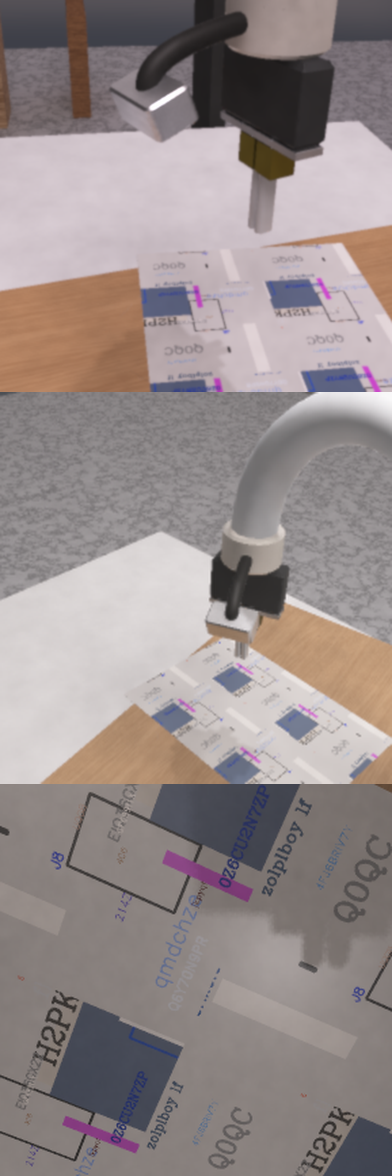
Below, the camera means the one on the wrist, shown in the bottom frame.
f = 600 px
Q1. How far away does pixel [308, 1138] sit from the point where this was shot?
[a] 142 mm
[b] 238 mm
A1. b

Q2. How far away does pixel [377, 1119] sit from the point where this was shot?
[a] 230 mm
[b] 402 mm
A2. a

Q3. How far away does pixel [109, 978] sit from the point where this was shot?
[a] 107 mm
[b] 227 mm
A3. b

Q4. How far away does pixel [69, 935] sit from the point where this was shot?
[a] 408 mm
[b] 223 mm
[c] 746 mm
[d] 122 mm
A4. b

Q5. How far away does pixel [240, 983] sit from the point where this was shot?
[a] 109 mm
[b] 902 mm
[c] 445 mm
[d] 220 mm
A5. d

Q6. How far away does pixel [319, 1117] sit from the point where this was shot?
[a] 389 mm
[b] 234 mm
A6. b

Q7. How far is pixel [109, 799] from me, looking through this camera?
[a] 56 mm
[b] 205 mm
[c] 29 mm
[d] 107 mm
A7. b

